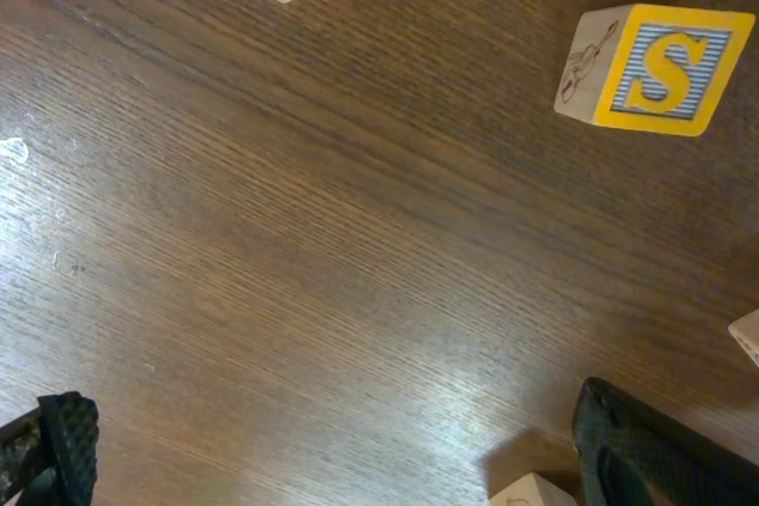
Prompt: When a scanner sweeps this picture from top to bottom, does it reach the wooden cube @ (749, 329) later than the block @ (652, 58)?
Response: yes

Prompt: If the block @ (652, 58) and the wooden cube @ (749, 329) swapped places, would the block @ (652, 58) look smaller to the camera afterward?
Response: yes

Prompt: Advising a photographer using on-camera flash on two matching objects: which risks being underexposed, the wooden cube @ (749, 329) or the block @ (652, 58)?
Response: the wooden cube

